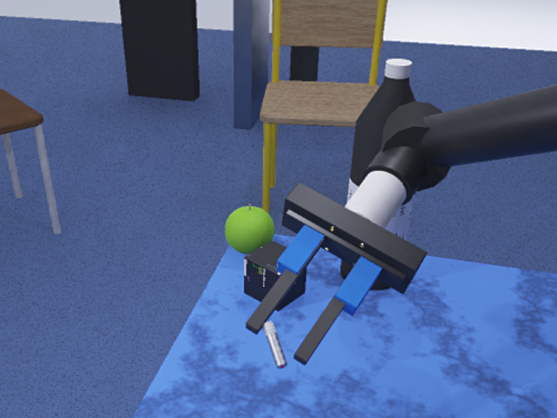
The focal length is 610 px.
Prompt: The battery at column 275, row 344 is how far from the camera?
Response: 0.555 meters

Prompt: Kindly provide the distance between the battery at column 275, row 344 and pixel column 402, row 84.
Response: 0.380 meters

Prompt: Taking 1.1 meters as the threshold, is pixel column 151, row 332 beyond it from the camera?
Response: yes

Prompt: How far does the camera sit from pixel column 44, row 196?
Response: 2.551 meters

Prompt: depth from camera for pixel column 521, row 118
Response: 0.566 meters

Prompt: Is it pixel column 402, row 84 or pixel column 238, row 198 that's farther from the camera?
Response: pixel column 238, row 198

